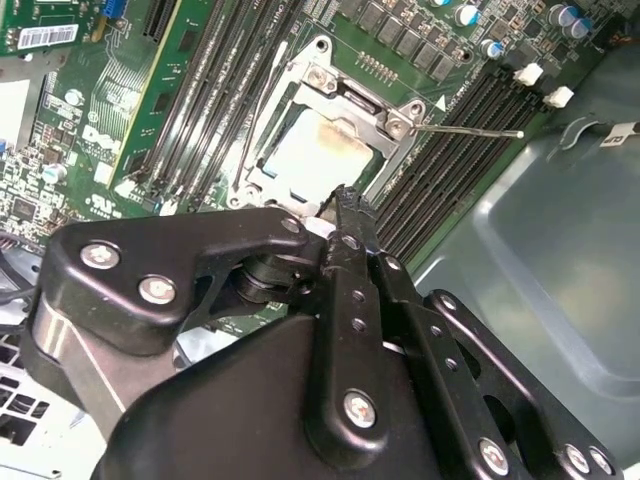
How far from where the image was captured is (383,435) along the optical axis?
61mm

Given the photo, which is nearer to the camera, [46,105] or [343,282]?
[343,282]

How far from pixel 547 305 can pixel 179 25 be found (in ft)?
0.608

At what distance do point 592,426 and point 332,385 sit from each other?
10.9 centimetres

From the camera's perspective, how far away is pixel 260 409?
0.062 m

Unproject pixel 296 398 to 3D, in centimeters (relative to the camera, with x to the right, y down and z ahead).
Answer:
(-0.4, 2.7, 6.7)

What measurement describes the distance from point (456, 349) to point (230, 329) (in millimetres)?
210

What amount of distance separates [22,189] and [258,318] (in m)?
0.158

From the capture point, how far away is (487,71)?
0.621 ft

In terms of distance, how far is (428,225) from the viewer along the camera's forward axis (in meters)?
0.233

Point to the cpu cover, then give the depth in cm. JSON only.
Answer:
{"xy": [340, 94], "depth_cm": 19.3}

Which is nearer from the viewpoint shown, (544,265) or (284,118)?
(544,265)

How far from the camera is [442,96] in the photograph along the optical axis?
0.197 m

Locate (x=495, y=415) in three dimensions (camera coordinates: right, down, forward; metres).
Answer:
(0.044, 0.044, 0.097)

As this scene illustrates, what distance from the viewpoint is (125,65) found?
187mm

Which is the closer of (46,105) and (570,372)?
(570,372)

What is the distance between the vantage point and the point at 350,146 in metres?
0.201

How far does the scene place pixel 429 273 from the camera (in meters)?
0.242
